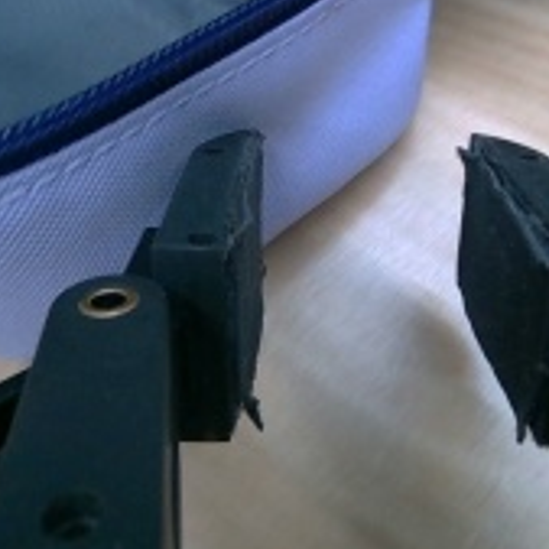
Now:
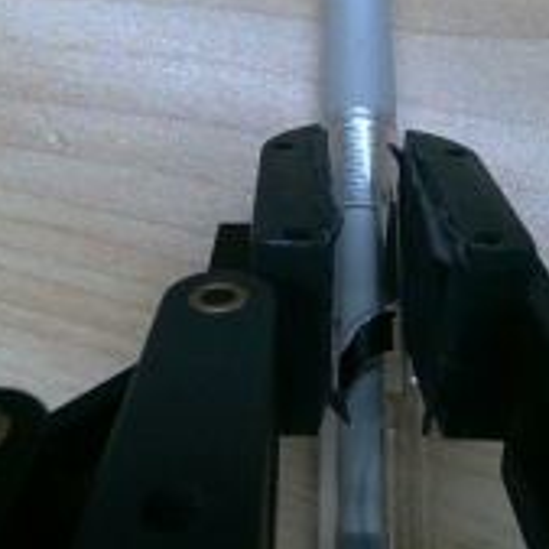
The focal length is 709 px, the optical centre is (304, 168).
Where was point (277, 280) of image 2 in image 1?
on the gripper
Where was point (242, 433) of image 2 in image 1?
on the gripper
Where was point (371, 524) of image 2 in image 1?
out of view
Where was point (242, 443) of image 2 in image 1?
on the gripper
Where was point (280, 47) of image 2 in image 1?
out of view
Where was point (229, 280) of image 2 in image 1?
on the gripper
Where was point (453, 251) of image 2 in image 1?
on the gripper
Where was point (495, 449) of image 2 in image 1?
on the gripper
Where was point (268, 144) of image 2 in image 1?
on the gripper
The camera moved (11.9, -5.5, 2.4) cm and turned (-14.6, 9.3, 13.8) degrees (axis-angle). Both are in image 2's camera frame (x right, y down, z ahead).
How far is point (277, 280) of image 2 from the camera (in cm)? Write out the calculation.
Same point in image 1: it moves with the camera, so can't triangulate
Depth ≈ 7.6 cm
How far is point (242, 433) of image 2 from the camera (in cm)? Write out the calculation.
Same point in image 1: it moves with the camera, so can't triangulate
Depth ≈ 5.5 cm
